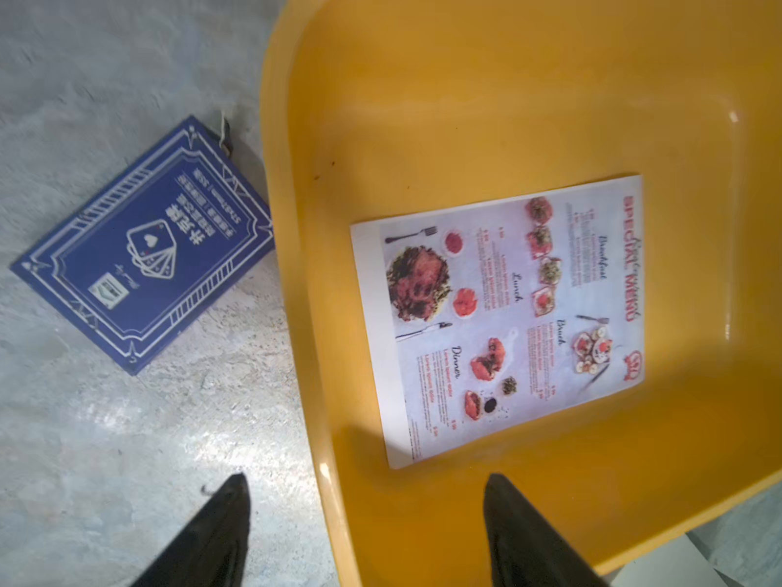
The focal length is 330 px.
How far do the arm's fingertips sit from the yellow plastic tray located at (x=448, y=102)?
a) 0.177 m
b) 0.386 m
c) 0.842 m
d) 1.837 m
a
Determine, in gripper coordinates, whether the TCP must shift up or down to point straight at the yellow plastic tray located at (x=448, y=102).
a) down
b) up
b
